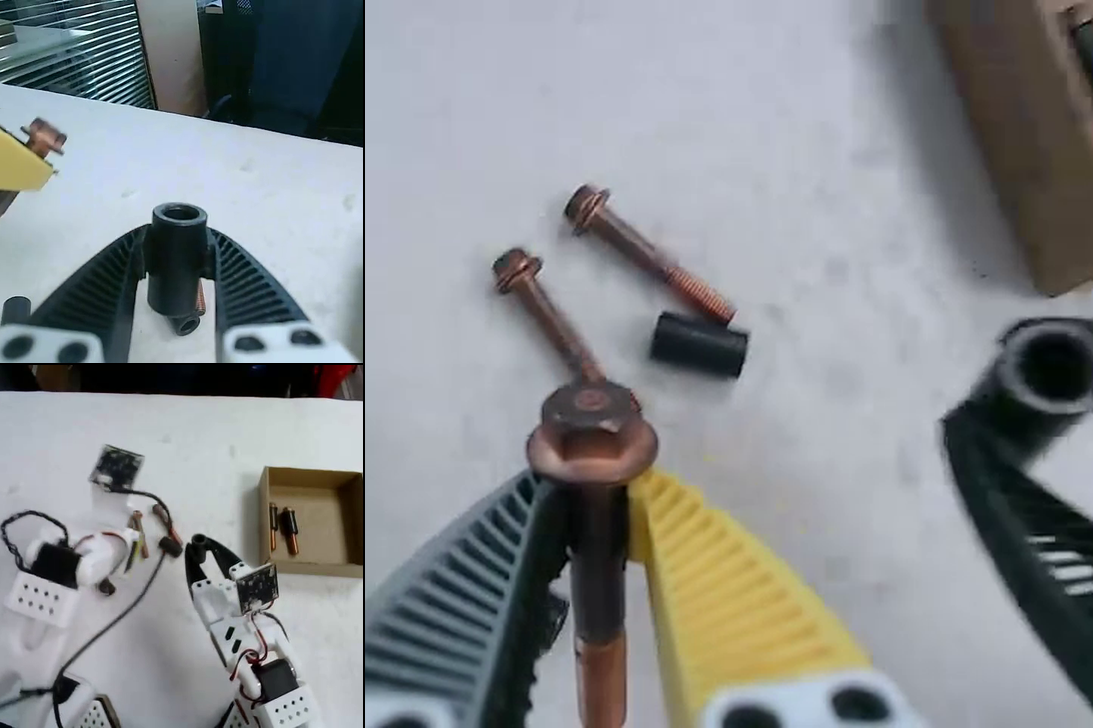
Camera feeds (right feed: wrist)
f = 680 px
<question>What distance is the loose sleeve at x=699, y=343 from the camera at?</question>
<answer>~241 mm.</answer>
<question>Along its longest axis, how long is the loose sleeve at x=699, y=343?</question>
<answer>~33 mm.</answer>
<question>Distance of the loose bolt at x=543, y=304 from the lens?</question>
<answer>~253 mm.</answer>
